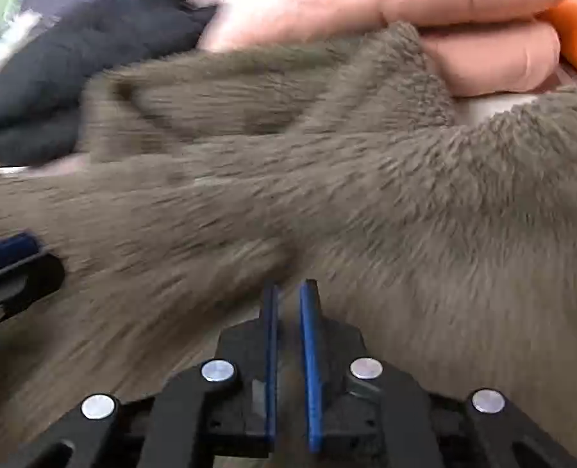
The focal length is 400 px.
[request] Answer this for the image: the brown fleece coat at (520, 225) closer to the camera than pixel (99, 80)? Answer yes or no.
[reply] Yes
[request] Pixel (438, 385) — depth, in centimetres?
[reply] 10.9 cm
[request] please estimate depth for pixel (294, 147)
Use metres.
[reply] 0.171 m
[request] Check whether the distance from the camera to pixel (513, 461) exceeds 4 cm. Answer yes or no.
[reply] Yes
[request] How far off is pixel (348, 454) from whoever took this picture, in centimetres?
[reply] 7.1 cm
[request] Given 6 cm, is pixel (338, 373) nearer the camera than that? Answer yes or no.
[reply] No
